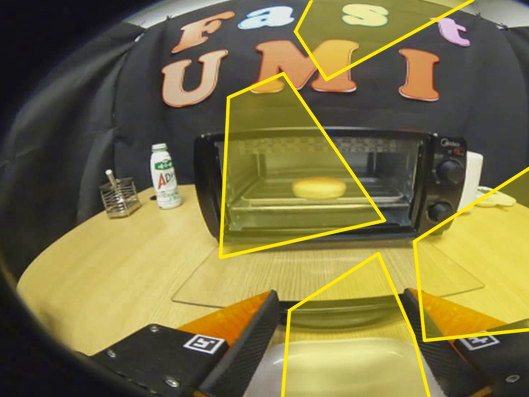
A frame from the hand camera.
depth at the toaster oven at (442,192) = 256 mm.
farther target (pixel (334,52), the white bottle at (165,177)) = Pixel (334,52).
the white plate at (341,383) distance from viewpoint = 120 mm.
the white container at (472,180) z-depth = 333 mm.
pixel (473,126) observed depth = 654 mm.
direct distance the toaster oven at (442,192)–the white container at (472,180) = 177 mm.
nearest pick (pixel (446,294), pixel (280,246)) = Pixel (446,294).
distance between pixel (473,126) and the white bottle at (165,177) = 1120 mm.
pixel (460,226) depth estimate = 329 mm.
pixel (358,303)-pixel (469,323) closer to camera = Pixel (469,323).
